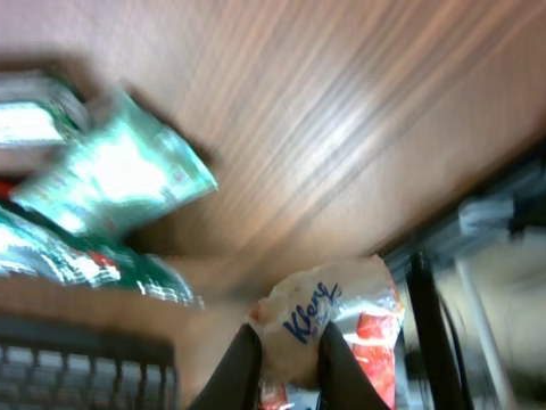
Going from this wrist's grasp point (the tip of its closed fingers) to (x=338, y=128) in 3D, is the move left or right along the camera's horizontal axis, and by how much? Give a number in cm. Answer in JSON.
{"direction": "right", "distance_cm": 4.0}

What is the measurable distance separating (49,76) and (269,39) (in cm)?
13.1

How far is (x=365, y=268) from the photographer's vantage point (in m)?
0.104

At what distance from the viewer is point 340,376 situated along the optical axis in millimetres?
64

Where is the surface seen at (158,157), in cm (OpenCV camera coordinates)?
(-7.4, -3.1, 24.5)

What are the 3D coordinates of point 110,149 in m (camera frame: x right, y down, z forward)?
(-0.101, -0.035, 0.236)

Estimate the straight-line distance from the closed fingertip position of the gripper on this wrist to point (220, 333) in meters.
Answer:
0.488

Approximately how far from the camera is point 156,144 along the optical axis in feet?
0.793

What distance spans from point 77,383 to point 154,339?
11.1cm

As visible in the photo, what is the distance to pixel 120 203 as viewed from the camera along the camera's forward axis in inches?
10.22

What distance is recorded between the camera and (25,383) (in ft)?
1.587

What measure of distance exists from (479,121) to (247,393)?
0.791 ft

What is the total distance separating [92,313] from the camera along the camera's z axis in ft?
1.652

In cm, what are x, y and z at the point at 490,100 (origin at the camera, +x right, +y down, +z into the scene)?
(13.7, -6.6, 22.4)

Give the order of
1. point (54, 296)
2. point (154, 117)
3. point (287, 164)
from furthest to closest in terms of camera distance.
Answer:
point (54, 296)
point (287, 164)
point (154, 117)

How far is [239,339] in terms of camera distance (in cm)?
8.0

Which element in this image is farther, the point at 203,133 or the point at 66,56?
the point at 203,133

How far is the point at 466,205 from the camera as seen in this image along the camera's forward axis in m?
0.288

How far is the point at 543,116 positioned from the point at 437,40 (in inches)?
3.91

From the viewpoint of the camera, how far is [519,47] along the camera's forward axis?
0.197m

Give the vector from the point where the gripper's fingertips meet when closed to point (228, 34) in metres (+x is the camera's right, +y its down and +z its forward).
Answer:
(-0.029, -0.127, 0.105)

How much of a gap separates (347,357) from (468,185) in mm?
259

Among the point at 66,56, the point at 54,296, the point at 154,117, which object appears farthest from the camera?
the point at 54,296

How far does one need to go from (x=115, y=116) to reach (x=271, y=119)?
9.6cm

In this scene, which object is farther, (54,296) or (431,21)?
(54,296)

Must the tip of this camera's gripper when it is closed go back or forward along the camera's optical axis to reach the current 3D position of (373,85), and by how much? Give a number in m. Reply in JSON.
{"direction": "forward", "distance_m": 0.125}
